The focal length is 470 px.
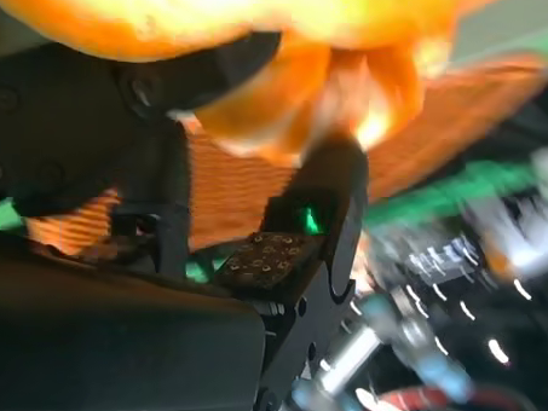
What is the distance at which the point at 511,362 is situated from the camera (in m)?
5.465

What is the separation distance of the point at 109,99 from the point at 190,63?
1.6cm

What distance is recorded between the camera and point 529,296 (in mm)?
5401

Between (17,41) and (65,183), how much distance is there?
2.5 cm

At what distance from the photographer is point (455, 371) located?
1.102 meters

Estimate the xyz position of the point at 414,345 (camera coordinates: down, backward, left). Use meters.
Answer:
(0.317, -1.077, -0.318)

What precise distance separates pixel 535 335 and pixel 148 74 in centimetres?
629.8

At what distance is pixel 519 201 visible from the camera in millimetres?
5393

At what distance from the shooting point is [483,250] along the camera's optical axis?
324.6cm

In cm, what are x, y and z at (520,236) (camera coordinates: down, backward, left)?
(34.9, -538.4, -279.8)

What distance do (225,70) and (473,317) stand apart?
6.203m

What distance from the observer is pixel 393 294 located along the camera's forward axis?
3.641ft

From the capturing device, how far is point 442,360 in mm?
1082

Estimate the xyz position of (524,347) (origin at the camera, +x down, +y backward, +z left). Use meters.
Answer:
(1.630, -5.455, -2.868)

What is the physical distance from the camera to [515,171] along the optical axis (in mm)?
989

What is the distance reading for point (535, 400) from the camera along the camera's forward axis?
4693 mm
